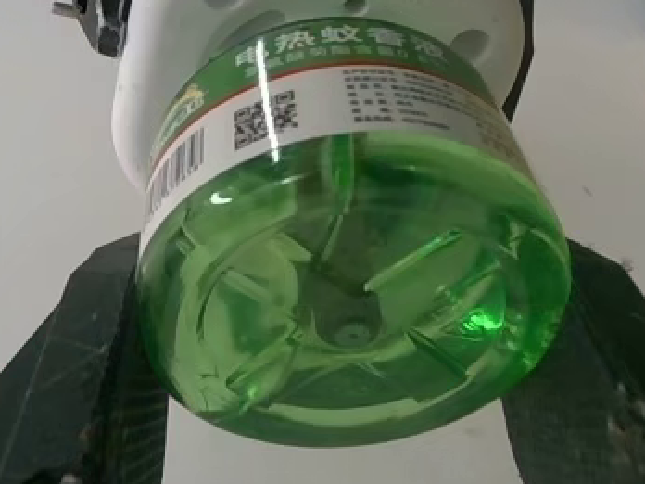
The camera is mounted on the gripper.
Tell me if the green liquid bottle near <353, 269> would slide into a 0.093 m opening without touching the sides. yes
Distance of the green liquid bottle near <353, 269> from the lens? about 2.7 in
